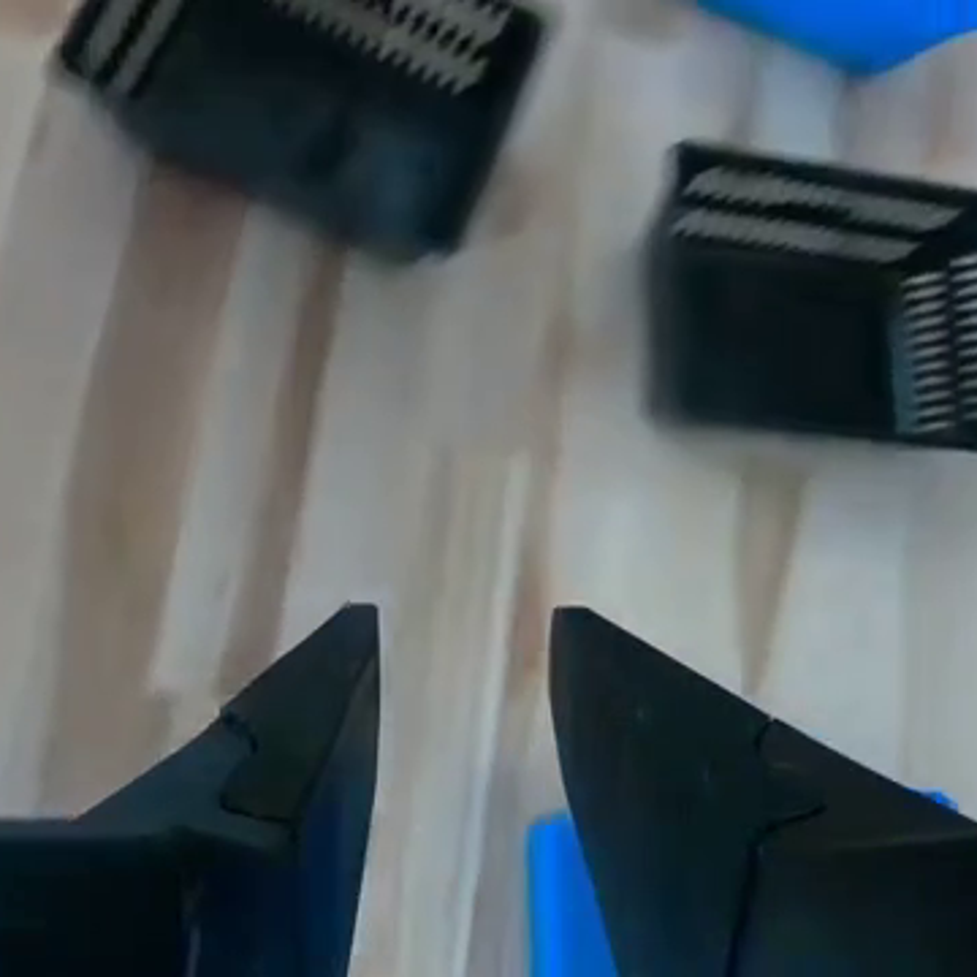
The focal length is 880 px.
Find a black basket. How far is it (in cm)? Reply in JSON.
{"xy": [831, 289], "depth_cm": 40.6}
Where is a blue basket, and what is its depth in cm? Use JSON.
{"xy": [848, 42], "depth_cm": 41.2}
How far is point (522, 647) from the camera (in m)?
0.352
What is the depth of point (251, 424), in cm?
34.6
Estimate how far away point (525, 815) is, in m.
0.342
